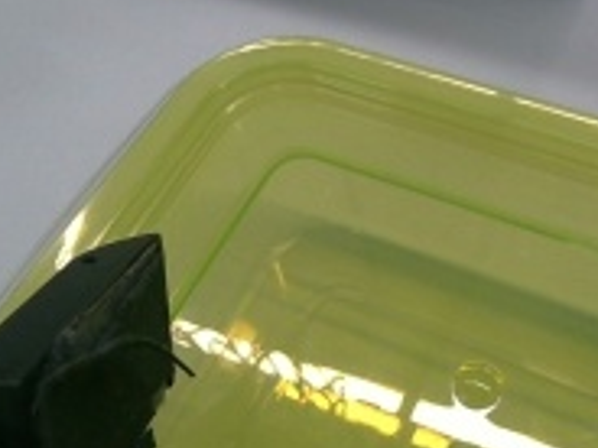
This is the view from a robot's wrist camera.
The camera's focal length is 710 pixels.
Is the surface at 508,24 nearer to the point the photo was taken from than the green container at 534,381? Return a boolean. false
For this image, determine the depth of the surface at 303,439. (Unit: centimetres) About 15.4 centimetres.
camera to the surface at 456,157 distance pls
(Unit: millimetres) About 188 millimetres.
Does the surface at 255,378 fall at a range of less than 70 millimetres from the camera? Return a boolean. false
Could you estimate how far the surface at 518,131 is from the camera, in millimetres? About 190 millimetres from the camera.
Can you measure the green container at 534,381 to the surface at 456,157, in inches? I'd say 2.6 inches.
